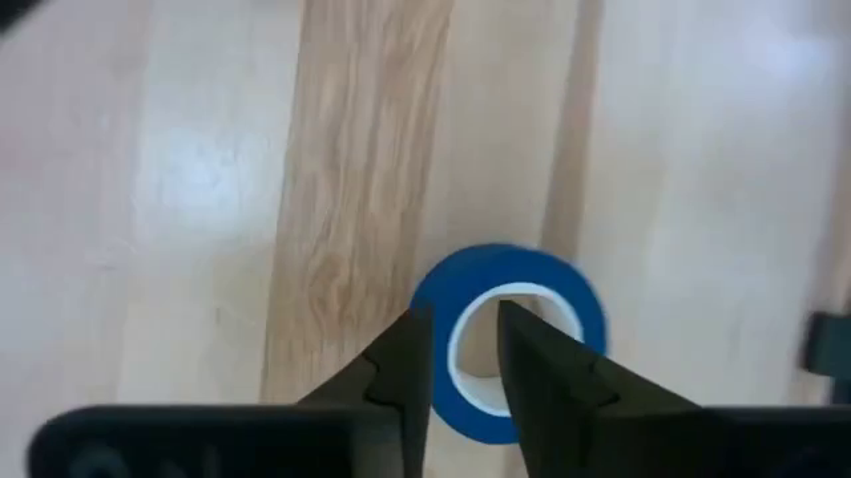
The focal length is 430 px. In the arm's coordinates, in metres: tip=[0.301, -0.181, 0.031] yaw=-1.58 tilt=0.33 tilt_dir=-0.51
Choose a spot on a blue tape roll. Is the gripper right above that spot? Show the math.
Blue tape roll: pixel (483, 267)
Where the gripper would land: (452, 304)
Gap right in the image ~ 0.010 m
Gap up in the image ~ 0.011 m
Image right, in the arm's axes = (cos(yaw), sin(yaw)) = (cos(-1.58), sin(-1.58)) = (-0.009, -1.000)
Image up, in the arm's axes = (-sin(yaw), cos(yaw)) = (1.000, -0.009)
Move = gap right * image right + gap up * image up = 0.010 * (-0.009, -1.000) + 0.011 * (1.000, -0.009) = (0.011, -0.010) m
New position = tip + move = (0.301, -0.181) + (0.011, -0.010) = (0.312, -0.191) m
Length of the move = sqrt(0.011**2 + (-0.010)**2) = 0.015 m
Lined up (within 0.02 m)? 0.015 < 0.02, so yes
